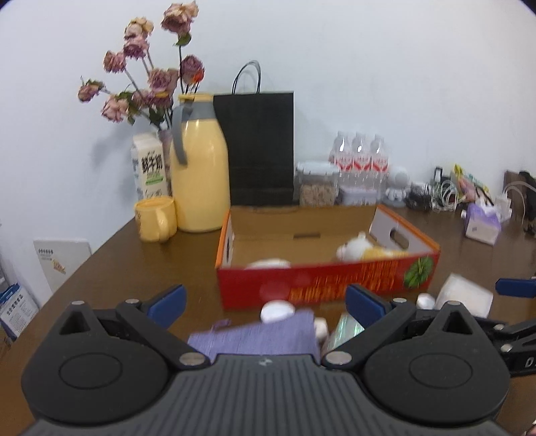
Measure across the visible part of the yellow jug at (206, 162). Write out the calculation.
Physical size ≈ 13.3 cm
Edge pixels: (169, 164), (228, 161)
Size in the image = √((228 - 169)² + (164 - 161)²) = 59 px
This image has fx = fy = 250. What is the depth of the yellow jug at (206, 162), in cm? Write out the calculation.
Depth = focal length · physical size / size in the image = 250 · 13.3 / 59 = 56.4 cm
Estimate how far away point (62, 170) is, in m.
0.734
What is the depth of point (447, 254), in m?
0.436
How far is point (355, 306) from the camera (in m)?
0.125
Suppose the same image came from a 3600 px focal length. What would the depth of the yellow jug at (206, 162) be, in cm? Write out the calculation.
Depth = focal length · physical size / size in the image = 3600 · 13.3 / 59 = 811.5 cm
